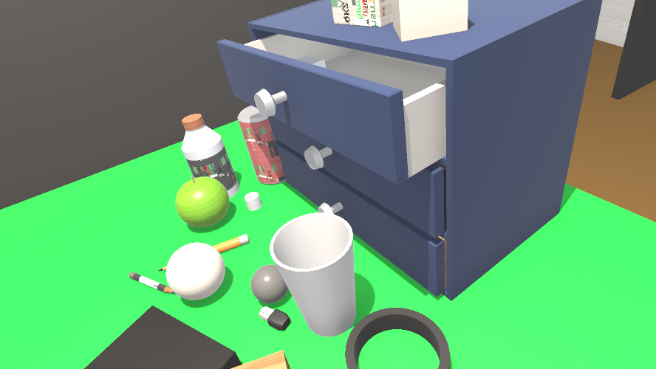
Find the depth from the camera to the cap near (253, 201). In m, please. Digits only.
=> 0.594
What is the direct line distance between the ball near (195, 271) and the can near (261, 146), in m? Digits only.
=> 0.239
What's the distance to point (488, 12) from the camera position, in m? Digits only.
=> 0.354
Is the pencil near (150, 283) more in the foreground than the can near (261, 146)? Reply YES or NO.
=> YES
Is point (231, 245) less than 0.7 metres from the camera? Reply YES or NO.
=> YES
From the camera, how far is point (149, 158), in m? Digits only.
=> 0.825
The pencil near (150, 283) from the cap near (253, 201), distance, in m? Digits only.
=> 0.179
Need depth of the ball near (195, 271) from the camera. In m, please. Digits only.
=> 0.433
